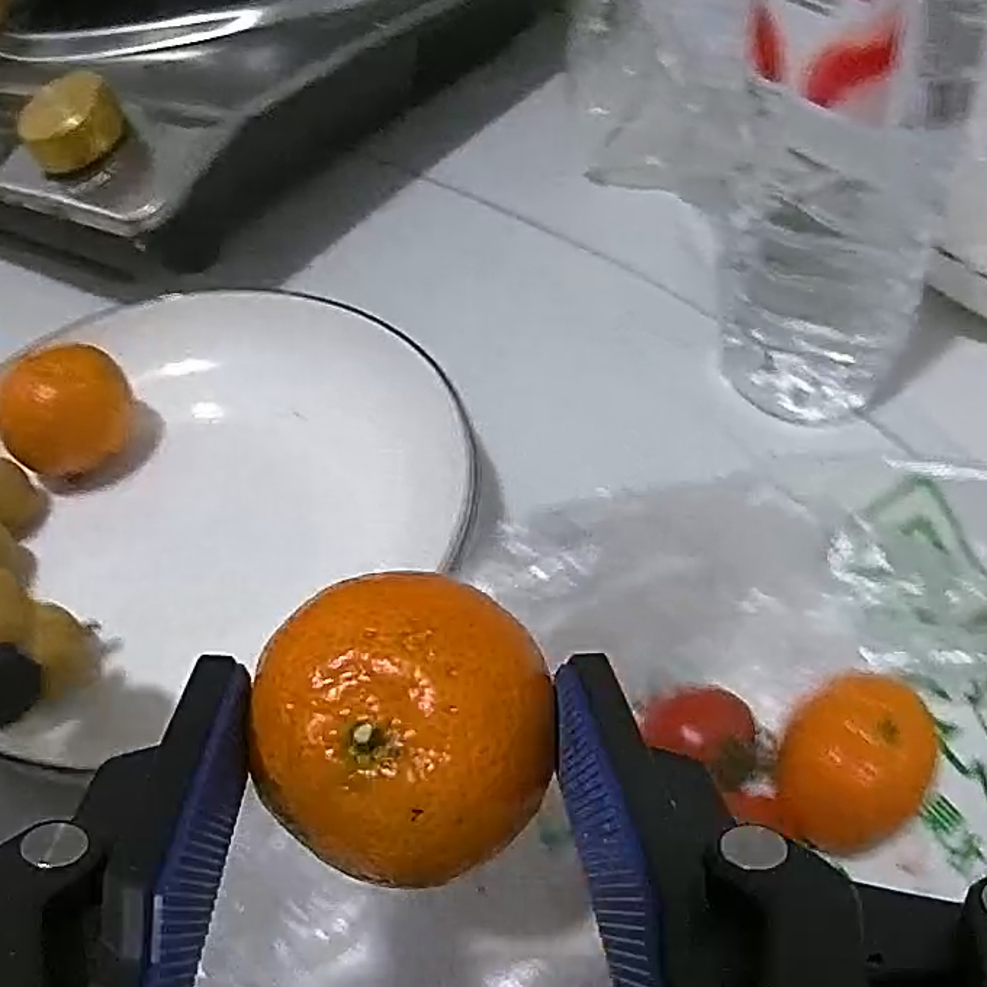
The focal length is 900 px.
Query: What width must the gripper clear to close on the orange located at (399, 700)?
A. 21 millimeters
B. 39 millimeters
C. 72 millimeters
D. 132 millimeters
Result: B. 39 millimeters
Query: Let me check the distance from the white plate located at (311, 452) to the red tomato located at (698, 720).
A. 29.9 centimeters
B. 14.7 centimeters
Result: B. 14.7 centimeters
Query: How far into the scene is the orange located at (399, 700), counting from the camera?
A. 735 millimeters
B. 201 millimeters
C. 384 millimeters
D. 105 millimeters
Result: D. 105 millimeters
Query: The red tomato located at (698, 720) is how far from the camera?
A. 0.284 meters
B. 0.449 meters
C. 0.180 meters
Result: C. 0.180 meters
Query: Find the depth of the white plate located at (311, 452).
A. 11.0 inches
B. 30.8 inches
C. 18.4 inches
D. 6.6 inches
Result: A. 11.0 inches
